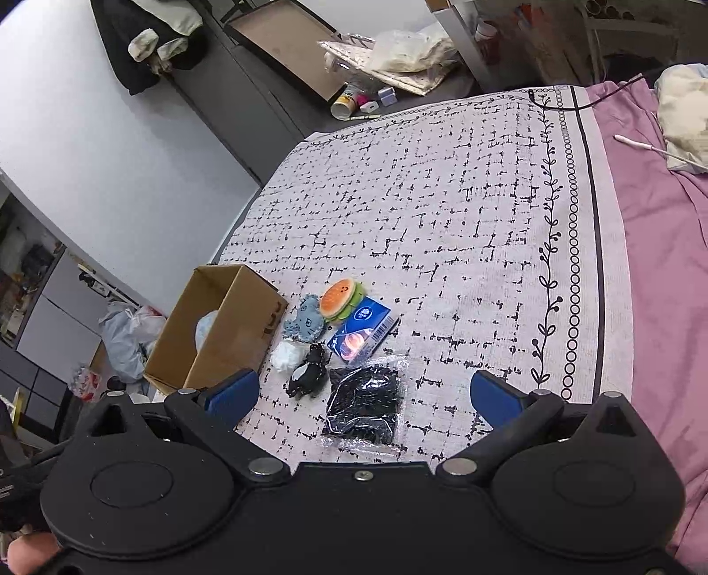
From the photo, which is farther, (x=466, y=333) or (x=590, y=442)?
(x=466, y=333)

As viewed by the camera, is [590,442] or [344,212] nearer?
[590,442]

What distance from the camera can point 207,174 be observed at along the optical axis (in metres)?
1.51

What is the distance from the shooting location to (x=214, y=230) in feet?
5.21

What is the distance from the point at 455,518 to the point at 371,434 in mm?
259

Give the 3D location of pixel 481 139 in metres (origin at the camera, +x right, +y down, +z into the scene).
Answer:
(0.180, -0.230, 0.443)

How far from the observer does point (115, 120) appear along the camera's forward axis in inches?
40.47

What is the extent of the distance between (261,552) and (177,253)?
1657 mm

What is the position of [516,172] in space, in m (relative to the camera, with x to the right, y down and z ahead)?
(0.195, -0.151, 0.370)

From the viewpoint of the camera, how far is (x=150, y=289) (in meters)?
1.31

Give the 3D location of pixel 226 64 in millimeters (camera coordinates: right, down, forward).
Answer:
(-593, -987, 1100)

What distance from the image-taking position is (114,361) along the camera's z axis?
1317 millimetres

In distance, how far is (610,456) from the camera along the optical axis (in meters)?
0.05

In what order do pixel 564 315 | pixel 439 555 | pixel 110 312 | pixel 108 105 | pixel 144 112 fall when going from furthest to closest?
pixel 110 312 → pixel 144 112 → pixel 108 105 → pixel 564 315 → pixel 439 555

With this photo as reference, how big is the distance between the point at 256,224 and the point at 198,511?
25.74 inches

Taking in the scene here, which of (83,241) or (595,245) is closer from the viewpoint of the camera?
(595,245)

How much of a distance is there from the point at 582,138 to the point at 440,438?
16.87 inches

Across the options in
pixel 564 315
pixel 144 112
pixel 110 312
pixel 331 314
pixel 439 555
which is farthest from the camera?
pixel 110 312

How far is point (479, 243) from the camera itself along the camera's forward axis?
34.0cm

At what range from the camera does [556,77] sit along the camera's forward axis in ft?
2.07

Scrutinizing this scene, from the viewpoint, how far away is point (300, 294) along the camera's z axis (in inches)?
17.93

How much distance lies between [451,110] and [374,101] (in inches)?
13.71

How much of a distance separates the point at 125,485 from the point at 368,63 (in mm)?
930
